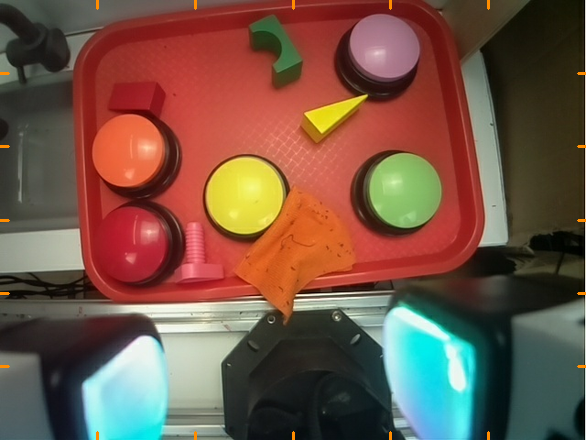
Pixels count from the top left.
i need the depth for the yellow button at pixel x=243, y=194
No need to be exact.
approx. 0.28 meters
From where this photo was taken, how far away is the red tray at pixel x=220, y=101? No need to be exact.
approx. 0.32 meters
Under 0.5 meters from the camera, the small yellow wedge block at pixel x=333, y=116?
yes
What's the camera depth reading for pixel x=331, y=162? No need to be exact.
approx. 0.32 meters
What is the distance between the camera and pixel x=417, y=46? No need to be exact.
approx. 0.29 meters
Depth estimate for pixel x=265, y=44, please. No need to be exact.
approx. 0.32 meters
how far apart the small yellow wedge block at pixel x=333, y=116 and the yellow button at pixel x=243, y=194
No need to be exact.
approx. 0.11 meters
